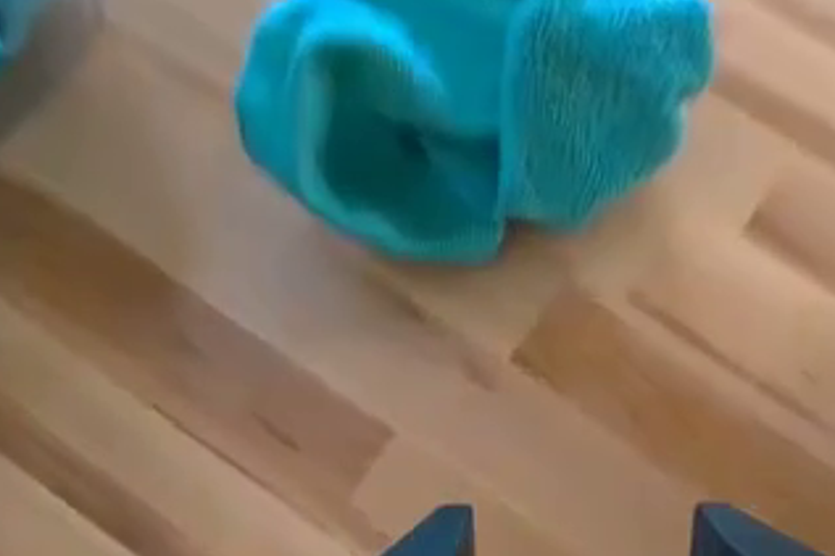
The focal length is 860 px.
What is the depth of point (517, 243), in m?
0.325
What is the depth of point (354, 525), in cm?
30.6
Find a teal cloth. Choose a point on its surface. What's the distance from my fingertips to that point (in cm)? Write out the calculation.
Where the fingertips would meet: pixel (594, 540), depth: about 10.9 cm
Teal cloth: pixel (478, 67), depth: about 27.6 cm
Forward = object depth - fingertip depth = 27.6 - 10.9 = 16.7 cm
Right of the fingertips: about -2.1 cm
Down from the fingertips: about -12.5 cm
Straight-line distance = sqrt(forward^2 + right^2 + down^2) = sqrt(16.7^2 + (-2.1)^2 + (-12.5)^2) = 21.0 cm
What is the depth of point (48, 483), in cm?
30.9
